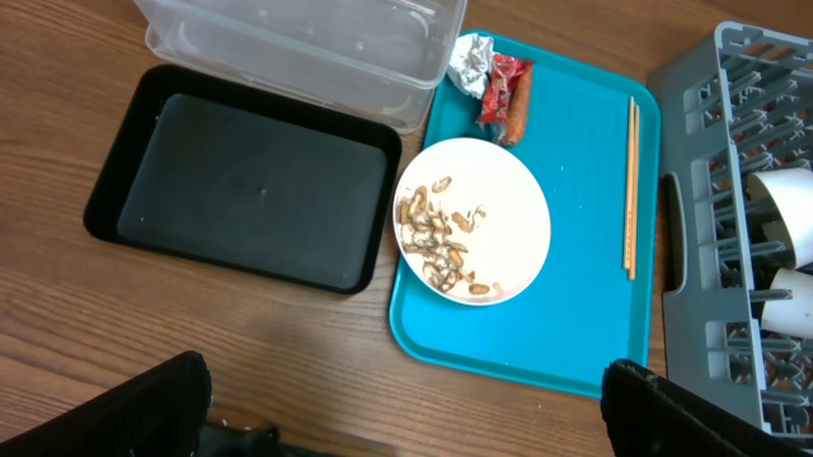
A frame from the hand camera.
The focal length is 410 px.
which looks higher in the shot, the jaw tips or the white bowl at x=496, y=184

The white bowl at x=496, y=184 is higher in the shot.

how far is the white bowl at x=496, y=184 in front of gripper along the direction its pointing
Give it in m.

Roughly 0.381m.

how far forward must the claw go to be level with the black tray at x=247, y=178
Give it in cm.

34.9cm forward.

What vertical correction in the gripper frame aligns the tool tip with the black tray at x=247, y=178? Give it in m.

Go 0.072m down.

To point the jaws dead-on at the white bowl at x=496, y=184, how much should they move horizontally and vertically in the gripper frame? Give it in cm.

The gripper should go 10.1cm right and 9.1cm down.

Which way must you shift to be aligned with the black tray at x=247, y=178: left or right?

Left, no doubt.

